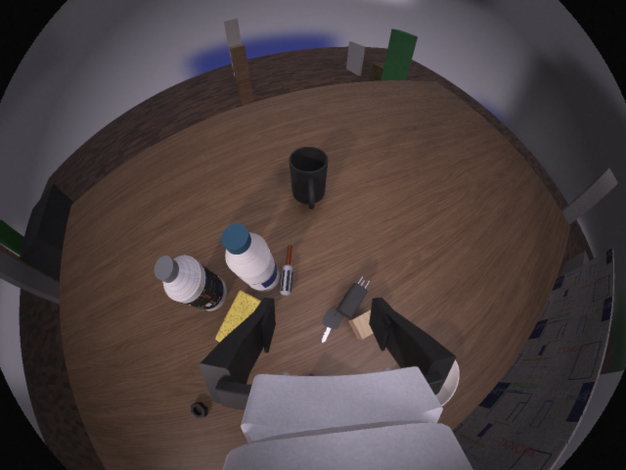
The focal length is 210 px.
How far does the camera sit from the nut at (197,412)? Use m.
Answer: 0.220
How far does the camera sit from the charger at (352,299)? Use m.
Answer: 0.294
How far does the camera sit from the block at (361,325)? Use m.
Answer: 0.275
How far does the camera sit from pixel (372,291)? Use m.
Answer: 0.330
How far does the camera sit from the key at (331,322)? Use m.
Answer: 0.304
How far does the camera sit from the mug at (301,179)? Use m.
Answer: 0.341
